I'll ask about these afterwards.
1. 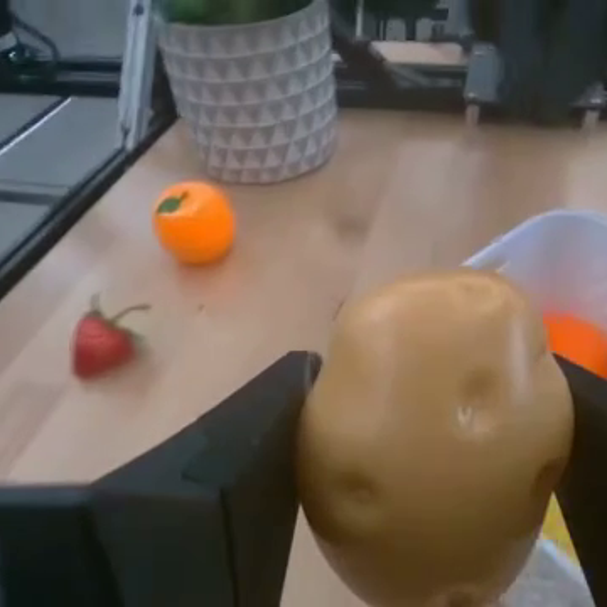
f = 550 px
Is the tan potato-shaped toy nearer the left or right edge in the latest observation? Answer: Right.
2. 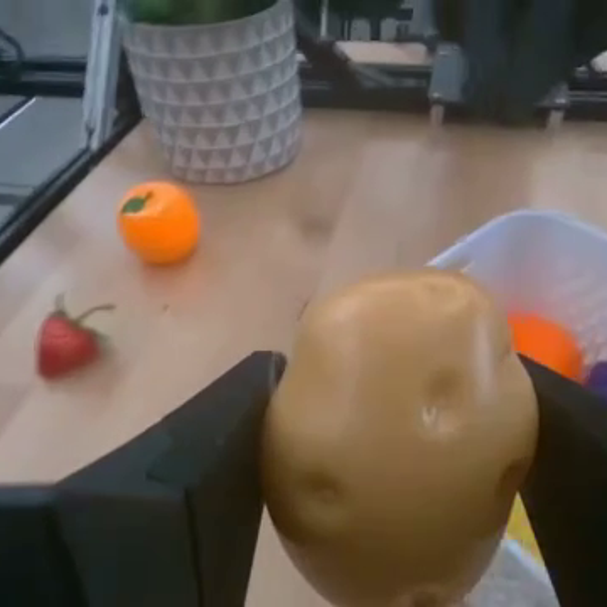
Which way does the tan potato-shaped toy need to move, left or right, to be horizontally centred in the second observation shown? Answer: Left.
